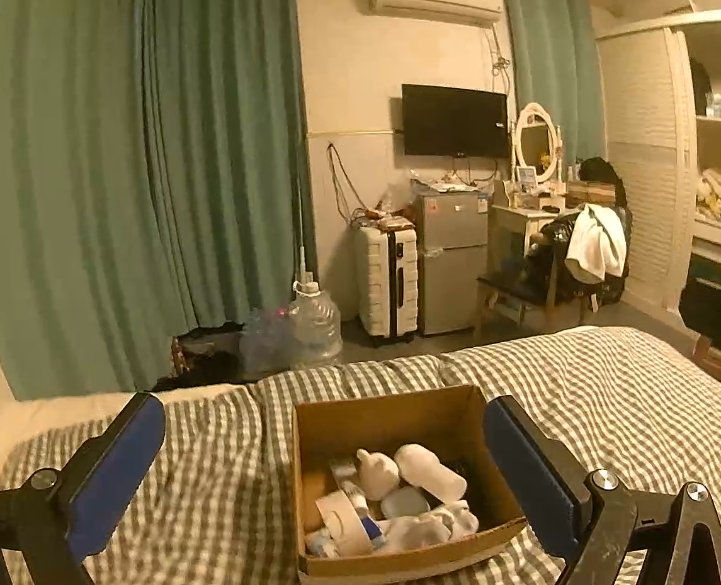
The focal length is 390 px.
Does point [584, 268] or the checked bed at pixel [213, 549] sit farther from the camera? point [584, 268]
how far the checked bed at pixel [213, 549] from point [523, 182]
(in metres) Leave out the unit. 2.50
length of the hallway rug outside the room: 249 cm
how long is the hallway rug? 249 cm
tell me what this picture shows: a gripper is held over an open cardboard box of mostly white items on a checked bed, in a bedroom with green curtains, a suitcase, a small fridge and a tv.
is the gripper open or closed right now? it's open
What is the distance between the camera and point [147, 565] (metres)? Leave out the unit. 0.28
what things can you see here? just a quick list bed, cardboard box, curtains, suitcase, small fridge, tv, mirror, chair, wardrobe
